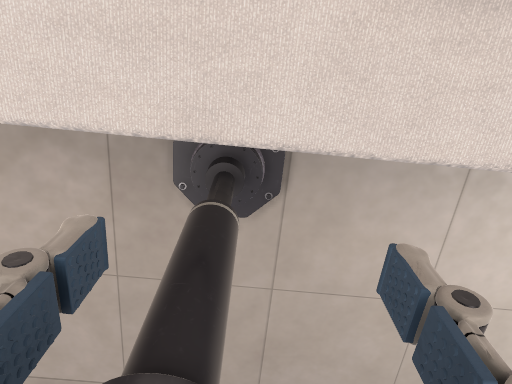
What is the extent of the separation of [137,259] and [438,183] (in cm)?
111.2

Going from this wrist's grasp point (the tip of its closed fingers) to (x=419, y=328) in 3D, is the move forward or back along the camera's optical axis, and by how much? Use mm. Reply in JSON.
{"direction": "back", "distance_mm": 24}

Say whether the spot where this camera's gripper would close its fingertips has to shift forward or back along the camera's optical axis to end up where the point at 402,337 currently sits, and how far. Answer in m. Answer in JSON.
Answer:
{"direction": "back", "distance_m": 0.020}

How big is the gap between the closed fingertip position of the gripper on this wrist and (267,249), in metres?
1.193

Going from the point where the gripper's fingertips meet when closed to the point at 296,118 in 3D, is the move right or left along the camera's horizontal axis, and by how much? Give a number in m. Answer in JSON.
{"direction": "right", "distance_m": 0.048}

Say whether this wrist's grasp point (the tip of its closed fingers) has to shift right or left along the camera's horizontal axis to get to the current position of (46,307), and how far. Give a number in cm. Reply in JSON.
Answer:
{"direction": "left", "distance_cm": 5.4}

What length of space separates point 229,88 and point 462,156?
0.884 ft

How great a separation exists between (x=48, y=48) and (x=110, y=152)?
0.860 meters

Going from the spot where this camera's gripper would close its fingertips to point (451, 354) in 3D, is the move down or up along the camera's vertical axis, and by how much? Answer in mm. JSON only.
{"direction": "down", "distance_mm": 18}

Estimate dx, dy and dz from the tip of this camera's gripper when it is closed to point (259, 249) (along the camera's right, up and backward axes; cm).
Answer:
(1.7, -18.9, -117.7)

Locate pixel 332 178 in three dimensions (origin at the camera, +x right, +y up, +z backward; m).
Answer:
(0.259, 0.046, -1.200)

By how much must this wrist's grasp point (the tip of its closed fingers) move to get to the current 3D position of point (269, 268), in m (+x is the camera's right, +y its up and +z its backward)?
(0.055, -0.267, -1.210)

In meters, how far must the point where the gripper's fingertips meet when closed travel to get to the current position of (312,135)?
0.275

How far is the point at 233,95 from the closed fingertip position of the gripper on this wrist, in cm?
27.0

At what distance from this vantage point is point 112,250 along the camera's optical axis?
1326mm

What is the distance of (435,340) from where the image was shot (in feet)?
0.324

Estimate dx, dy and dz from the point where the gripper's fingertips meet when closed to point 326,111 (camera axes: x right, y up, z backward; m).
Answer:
(0.079, 0.110, -0.243)

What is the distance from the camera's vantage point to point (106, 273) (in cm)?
136.8

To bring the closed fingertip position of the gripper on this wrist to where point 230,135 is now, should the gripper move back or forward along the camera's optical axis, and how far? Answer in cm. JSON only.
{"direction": "forward", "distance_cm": 25.5}

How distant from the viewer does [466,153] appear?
0.396 meters
